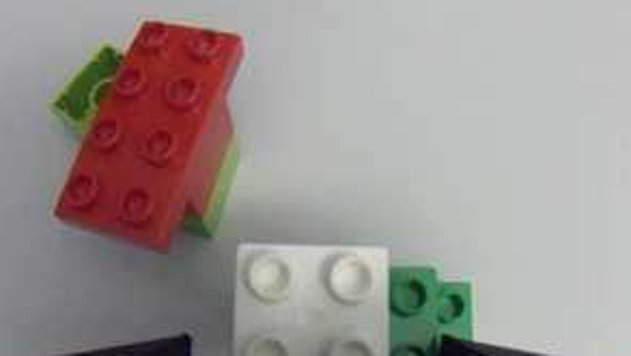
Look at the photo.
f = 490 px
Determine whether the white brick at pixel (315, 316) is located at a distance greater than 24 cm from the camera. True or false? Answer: false
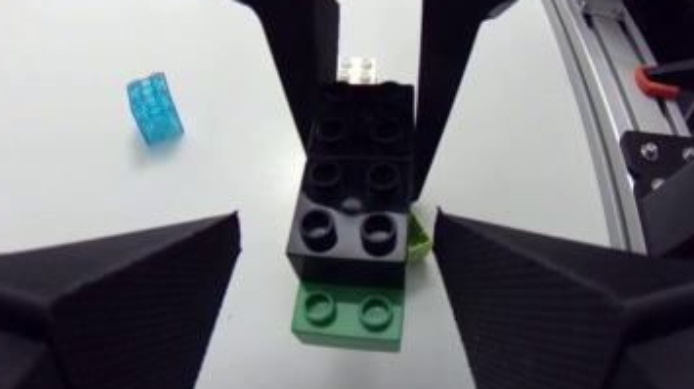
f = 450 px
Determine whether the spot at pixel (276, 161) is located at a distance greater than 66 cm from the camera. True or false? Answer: false
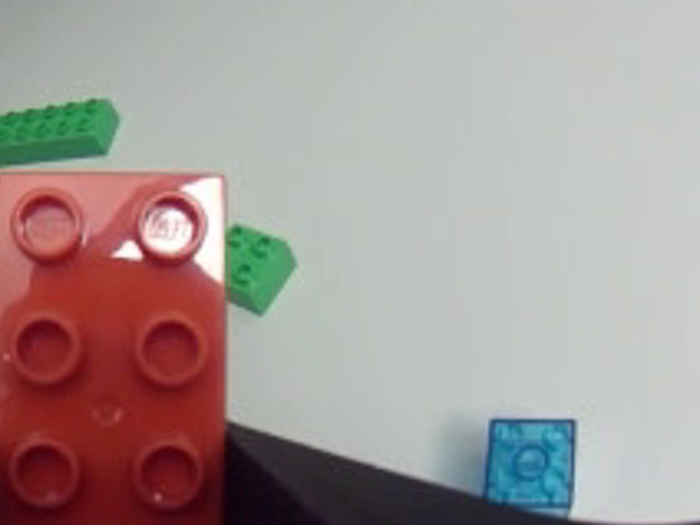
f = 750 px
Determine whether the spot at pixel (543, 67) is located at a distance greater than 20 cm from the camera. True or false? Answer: true
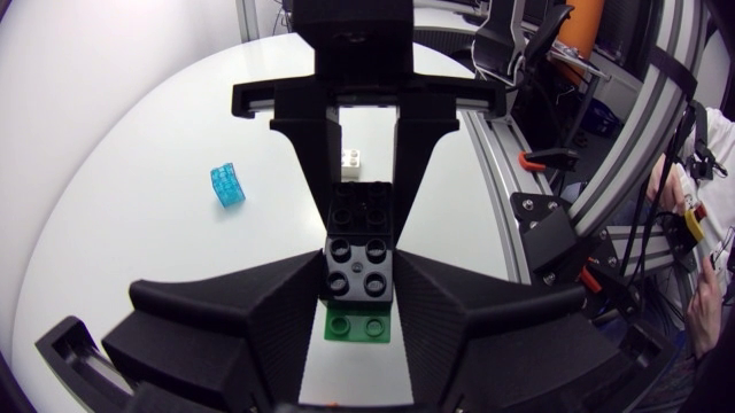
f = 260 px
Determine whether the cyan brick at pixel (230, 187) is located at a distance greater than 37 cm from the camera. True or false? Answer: false
